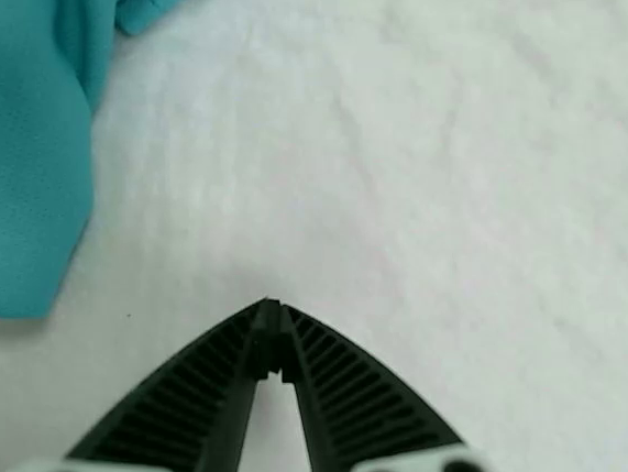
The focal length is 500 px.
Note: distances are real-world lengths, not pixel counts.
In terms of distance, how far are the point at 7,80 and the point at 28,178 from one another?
2.4cm

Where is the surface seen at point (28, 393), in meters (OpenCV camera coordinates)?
(-0.086, 0.047, 0.148)

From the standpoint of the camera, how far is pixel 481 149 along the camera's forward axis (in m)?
0.138

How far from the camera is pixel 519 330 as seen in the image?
133 mm

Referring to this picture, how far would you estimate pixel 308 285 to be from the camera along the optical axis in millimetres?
141

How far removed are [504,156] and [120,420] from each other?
0.113 metres

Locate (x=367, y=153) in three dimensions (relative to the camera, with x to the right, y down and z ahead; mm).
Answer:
(15, -23, 142)

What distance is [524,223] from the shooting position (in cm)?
13.5

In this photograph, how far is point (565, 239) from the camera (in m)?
0.133

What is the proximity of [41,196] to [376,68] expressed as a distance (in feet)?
0.320

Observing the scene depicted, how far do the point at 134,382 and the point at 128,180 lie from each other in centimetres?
6.0

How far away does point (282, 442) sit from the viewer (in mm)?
138

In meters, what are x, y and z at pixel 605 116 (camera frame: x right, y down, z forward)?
(0.078, -0.032, 0.135)

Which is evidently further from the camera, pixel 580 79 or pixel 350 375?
pixel 580 79

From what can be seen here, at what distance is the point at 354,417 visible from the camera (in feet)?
0.283

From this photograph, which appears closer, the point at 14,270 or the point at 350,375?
the point at 350,375

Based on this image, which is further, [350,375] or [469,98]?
[469,98]

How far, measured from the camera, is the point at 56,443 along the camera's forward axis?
145mm

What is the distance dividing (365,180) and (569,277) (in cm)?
5.9

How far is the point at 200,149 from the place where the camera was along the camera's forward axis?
149mm

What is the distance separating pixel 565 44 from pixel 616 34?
13mm
